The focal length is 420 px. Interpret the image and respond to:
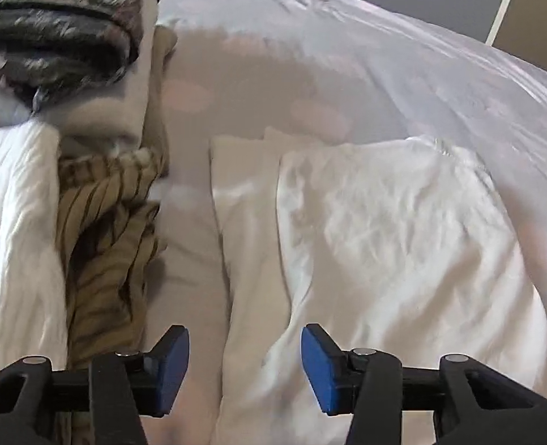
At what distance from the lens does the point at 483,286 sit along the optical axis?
0.298 m

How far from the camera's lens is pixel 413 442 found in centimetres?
18.9

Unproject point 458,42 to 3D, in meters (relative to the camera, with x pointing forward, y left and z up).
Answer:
(0.948, -0.488, 0.468)

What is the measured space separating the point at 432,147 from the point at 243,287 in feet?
0.793

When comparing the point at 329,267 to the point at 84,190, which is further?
the point at 329,267

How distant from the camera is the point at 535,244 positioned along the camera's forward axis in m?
0.385

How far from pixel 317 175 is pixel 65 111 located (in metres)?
0.199

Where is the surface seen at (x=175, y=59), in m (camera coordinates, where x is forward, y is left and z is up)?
(0.473, 0.116, 0.198)

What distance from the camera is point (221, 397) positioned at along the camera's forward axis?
0.212 m

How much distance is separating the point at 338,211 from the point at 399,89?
0.343m

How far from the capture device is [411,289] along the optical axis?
0.273 meters

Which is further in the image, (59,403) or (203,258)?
(203,258)

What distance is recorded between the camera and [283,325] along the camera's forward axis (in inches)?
9.99

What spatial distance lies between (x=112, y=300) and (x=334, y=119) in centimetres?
33.6

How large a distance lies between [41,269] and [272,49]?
49.3 centimetres

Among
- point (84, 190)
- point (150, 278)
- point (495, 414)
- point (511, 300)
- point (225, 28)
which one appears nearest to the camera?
point (495, 414)

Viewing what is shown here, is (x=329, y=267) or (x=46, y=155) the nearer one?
(x=46, y=155)

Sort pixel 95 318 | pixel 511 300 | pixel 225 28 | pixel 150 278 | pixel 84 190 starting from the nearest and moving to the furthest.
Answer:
1. pixel 95 318
2. pixel 84 190
3. pixel 150 278
4. pixel 511 300
5. pixel 225 28

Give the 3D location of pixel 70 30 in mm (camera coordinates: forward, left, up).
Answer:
(238, 134, 131)

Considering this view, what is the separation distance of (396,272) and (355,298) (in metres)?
0.045

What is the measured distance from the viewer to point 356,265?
0.929 feet

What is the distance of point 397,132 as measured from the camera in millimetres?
469

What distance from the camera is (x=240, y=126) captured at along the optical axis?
39.8 cm
